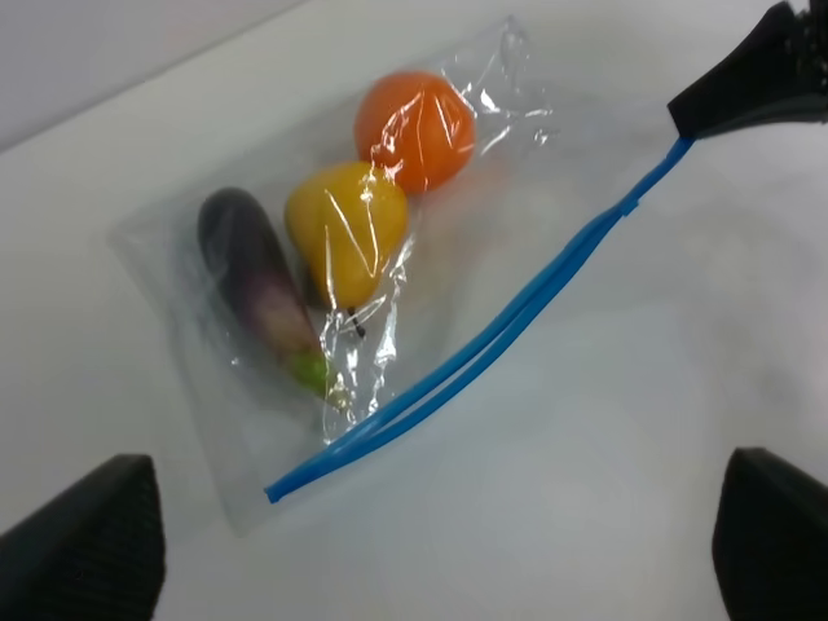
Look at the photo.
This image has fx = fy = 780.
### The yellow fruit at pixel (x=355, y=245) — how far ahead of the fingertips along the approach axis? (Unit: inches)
About 12.2 inches.

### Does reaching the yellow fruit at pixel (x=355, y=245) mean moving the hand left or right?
Left.

